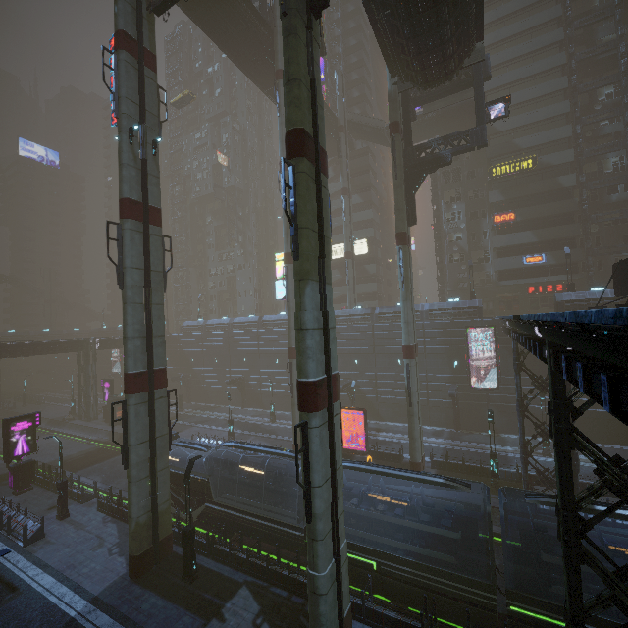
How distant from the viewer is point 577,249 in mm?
37156

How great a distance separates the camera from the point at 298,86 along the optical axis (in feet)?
37.2

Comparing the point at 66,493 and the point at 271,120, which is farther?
the point at 271,120

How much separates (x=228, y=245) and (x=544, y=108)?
59.0 m

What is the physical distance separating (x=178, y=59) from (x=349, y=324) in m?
78.5

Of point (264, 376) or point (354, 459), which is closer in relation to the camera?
point (354, 459)

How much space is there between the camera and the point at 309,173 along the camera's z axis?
11523 mm

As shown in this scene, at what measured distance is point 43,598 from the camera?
48.4ft

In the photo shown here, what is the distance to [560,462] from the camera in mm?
8633

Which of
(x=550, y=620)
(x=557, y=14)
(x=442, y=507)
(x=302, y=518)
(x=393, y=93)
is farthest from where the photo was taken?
(x=557, y=14)

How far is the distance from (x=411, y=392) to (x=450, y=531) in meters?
12.2

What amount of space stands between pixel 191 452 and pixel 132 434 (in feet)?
25.0

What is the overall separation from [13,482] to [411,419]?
31525mm

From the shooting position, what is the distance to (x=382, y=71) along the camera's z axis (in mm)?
63250

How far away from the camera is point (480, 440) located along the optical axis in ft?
102

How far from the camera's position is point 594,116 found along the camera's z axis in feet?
123

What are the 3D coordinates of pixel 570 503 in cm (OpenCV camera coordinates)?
(696, 515, 852)

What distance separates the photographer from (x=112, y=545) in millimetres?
18250

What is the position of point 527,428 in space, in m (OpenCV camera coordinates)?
(21.43, 11.48, 31.53)

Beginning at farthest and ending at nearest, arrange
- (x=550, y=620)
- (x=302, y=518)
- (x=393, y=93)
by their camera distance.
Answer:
(x=393, y=93) → (x=302, y=518) → (x=550, y=620)

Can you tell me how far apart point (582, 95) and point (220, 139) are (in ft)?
211

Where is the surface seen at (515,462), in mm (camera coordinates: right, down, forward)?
(16657, 12280, 25938)
